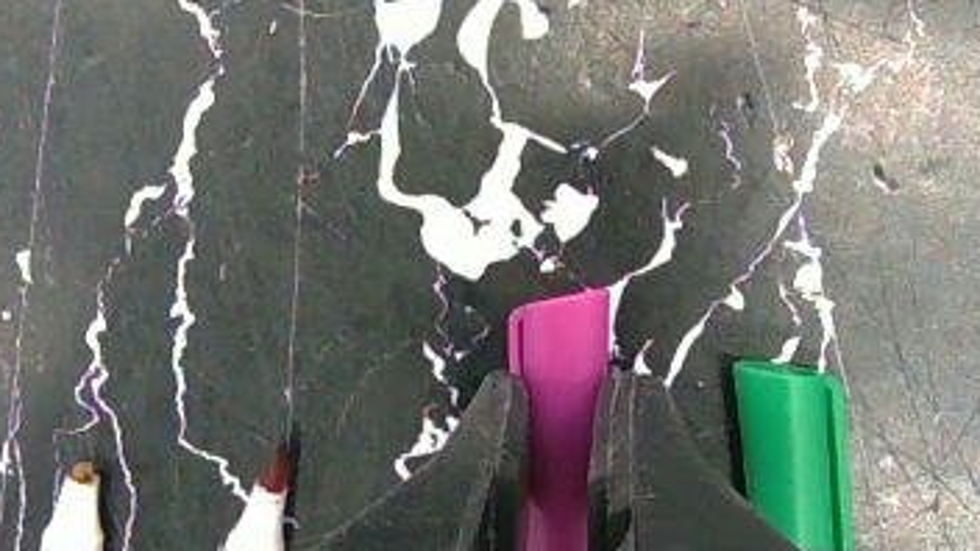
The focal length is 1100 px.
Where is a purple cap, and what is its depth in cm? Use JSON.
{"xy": [555, 332], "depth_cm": 14.3}
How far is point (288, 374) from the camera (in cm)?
15.6
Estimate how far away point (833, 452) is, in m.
0.144
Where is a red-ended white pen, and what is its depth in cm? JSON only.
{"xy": [257, 546], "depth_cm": 15.4}
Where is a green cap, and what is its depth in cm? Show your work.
Location: (789, 407)
Edges: (743, 460), (846, 454)
Size in pixels = √((846 - 743)² + (460 - 454)²) = 103 px
Physical size ≈ 1.4 cm
Depth = focal length × physical size / size in pixels = 1100 × 1.4 / 103 = 15.0 cm
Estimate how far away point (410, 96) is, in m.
0.150
